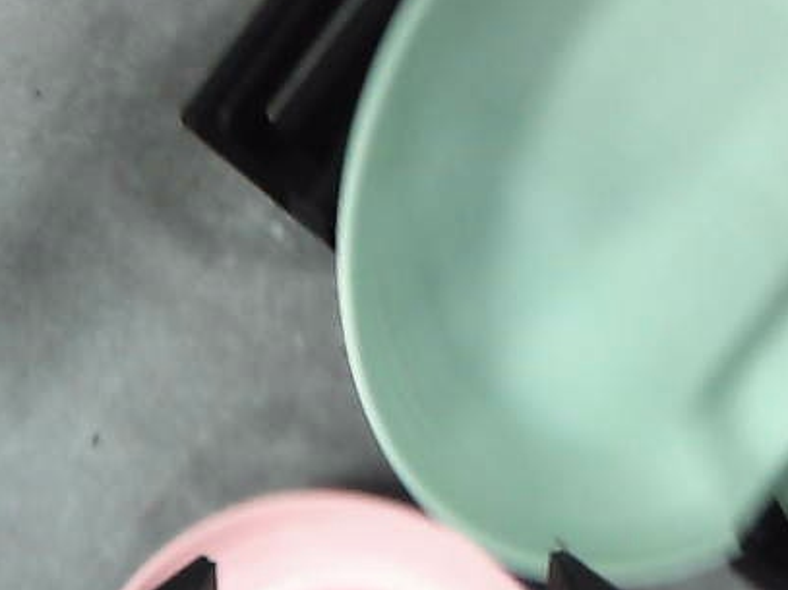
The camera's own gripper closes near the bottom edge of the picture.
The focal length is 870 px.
Gripper needs to go left or right to reach the pale green plate near 661,194?
Answer:
right
How much does the wrist need to advance for the fingertips to be even with the pale green plate near 661,194? I need it in centimetres. Roughly is fine.
Answer:
15 cm
Vertical offset of the pale green plate near 661,194 w.r.t. gripper axis, gripper frame. I need it in centimetres. Roughly is fine.
Answer:
3 cm up
